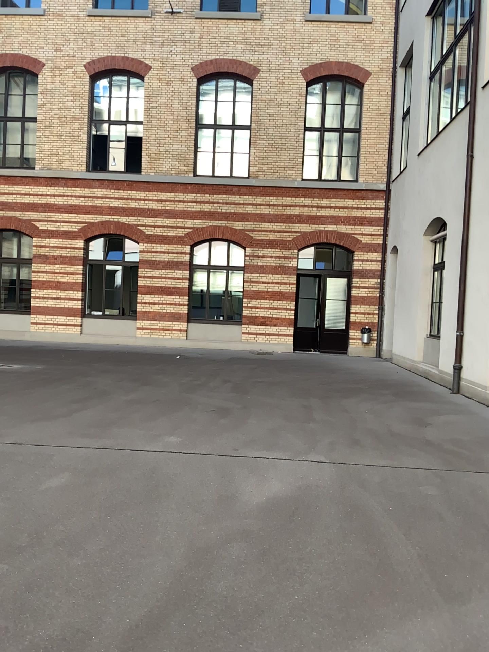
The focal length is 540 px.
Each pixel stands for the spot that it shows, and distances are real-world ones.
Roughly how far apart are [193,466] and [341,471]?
1.22m

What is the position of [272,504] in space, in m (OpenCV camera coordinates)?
(0.18, 1.23, 3.71)

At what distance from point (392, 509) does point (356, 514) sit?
0.97 feet

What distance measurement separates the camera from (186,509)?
356cm

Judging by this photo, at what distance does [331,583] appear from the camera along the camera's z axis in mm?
2732

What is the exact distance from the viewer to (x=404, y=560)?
3.00 metres

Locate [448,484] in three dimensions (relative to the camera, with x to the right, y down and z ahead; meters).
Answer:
(1.61, 1.27, 4.32)

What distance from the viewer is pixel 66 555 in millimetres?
2893

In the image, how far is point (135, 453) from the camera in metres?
4.65

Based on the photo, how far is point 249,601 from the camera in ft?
8.37

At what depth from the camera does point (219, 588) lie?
264cm

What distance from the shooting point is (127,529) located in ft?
10.6

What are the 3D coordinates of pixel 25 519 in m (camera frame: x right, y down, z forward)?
(-1.33, 1.19, 3.30)

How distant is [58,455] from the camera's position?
176 inches
